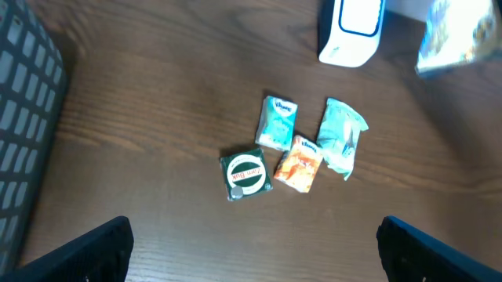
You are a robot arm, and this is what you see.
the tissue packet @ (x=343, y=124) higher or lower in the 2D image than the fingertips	higher
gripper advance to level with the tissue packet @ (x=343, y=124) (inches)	11.9
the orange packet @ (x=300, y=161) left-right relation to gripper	right
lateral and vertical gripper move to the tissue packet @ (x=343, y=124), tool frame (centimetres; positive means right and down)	+14.3, +8.0
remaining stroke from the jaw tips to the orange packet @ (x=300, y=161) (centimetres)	25.4
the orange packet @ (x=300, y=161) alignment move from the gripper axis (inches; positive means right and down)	+2.7, +4.7
